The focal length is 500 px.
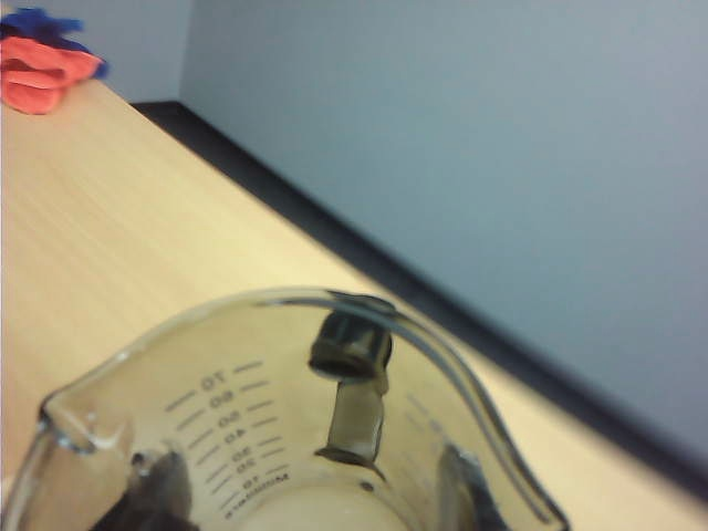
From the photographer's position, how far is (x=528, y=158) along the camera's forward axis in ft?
4.663

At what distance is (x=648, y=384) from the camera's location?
1427 mm

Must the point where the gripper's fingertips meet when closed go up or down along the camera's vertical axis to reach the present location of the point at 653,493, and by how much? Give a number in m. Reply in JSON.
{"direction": "down", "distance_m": 0.160}

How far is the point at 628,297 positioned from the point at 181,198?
4.057 feet

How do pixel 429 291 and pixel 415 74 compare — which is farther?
pixel 429 291

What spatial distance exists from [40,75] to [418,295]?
4.394 ft

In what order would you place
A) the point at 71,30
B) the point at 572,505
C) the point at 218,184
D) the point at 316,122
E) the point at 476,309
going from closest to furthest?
1. the point at 572,505
2. the point at 218,184
3. the point at 71,30
4. the point at 476,309
5. the point at 316,122

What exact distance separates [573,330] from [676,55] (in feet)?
2.523

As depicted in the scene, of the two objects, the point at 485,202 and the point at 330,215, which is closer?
the point at 485,202

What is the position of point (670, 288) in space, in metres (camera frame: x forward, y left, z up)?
(1.306, -0.802, -0.063)

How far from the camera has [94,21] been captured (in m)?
1.820

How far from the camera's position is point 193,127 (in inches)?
90.71

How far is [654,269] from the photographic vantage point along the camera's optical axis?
1.316 m

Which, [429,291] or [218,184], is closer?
[218,184]

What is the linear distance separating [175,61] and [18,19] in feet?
5.297

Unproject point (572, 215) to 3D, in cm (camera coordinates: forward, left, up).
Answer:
(139.7, -58.7, 13.5)

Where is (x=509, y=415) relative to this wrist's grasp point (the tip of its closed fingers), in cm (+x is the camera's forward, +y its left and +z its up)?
(37.0, -14.6, -10.3)

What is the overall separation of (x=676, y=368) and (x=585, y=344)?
0.764ft

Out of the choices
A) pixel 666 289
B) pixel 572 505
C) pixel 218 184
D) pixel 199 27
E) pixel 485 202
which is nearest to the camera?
pixel 572 505

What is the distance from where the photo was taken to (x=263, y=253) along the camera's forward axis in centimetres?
55.6

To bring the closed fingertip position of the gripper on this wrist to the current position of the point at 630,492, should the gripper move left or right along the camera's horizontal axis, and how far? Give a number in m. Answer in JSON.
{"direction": "right", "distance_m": 0.237}

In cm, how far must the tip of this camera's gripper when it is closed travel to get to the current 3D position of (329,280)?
45.8

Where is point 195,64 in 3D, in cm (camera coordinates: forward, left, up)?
(222.6, 72.7, 87.7)

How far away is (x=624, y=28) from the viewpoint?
46.40 inches

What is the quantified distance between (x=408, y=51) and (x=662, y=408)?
1.273m

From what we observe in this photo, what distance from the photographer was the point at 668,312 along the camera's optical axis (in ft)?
4.363

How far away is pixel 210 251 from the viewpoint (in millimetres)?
533
